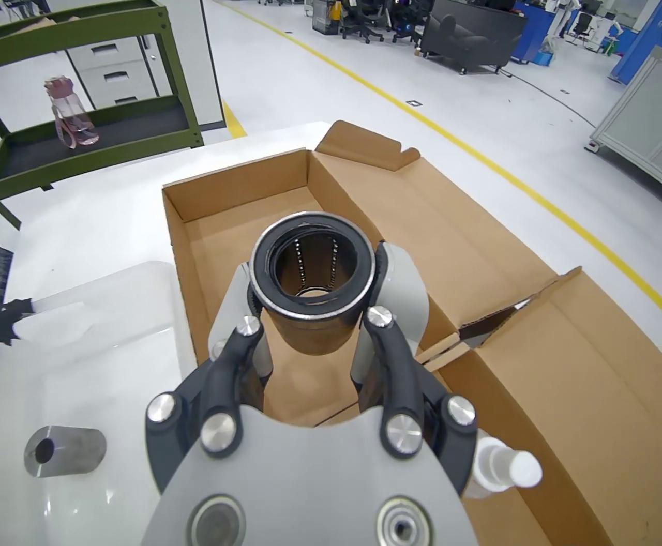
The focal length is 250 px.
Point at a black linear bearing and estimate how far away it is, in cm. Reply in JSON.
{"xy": [310, 321], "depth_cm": 9.6}
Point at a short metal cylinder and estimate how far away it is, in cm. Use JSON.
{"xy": [65, 450], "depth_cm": 17.2}
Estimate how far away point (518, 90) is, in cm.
277.8
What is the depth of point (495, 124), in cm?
208.5
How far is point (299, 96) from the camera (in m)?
2.108
